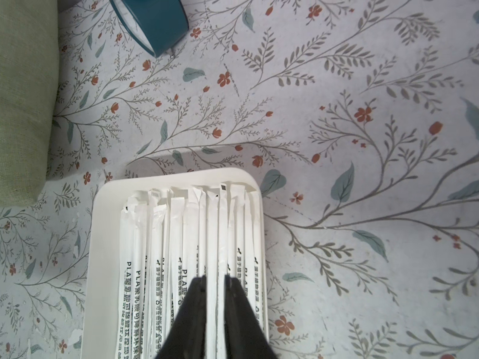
Relative to the gripper, the teal clock is on the left.
As far as I can tell, the teal clock is 22 centimeters from the camera.
Measured in the wrist cam image, the teal clock's vertical distance from the end effector's aim line is 13 centimeters up.
